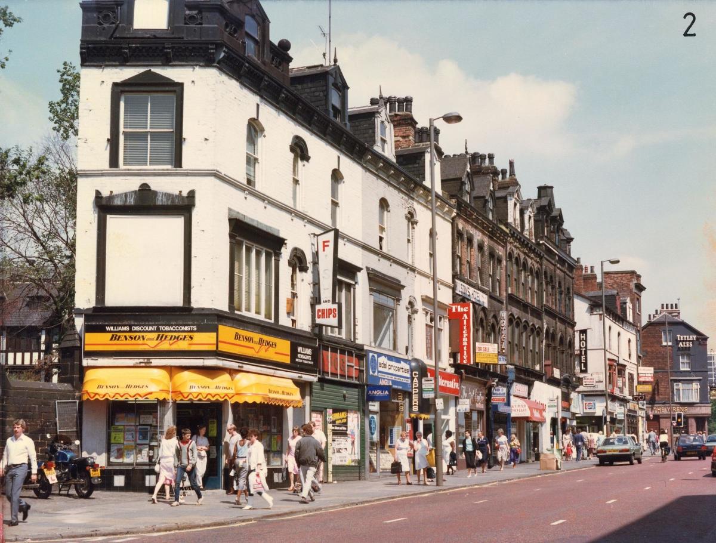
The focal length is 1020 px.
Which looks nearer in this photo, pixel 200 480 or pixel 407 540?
pixel 407 540

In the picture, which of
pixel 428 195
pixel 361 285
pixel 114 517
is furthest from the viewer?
pixel 428 195

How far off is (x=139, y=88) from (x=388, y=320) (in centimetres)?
1575

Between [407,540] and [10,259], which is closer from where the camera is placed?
[407,540]

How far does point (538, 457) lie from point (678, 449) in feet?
26.4

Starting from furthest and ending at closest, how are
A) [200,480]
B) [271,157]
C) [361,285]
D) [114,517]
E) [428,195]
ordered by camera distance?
1. [428,195]
2. [361,285]
3. [271,157]
4. [200,480]
5. [114,517]

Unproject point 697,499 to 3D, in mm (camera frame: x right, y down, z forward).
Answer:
(7761, 5212, 23203)

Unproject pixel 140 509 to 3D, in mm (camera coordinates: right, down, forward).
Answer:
(-4623, 5054, 21594)

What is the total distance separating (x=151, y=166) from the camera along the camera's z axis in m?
26.9

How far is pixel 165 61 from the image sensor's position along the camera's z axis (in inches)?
1076

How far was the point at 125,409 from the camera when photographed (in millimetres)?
26250

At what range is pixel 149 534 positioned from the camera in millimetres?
17188

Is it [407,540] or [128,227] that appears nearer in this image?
[407,540]

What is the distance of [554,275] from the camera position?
2633 inches

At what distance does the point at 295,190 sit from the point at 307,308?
12.3ft

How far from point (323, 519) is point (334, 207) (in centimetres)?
1689

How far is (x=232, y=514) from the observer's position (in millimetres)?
20781

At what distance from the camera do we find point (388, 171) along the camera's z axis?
39500 mm

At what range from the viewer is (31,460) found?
1892cm

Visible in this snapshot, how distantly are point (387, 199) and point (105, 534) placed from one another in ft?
79.9

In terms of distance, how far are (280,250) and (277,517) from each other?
37.2 ft

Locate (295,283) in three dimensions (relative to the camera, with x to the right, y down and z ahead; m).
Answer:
(-1.97, 0.36, 31.81)

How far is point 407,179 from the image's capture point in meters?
41.4
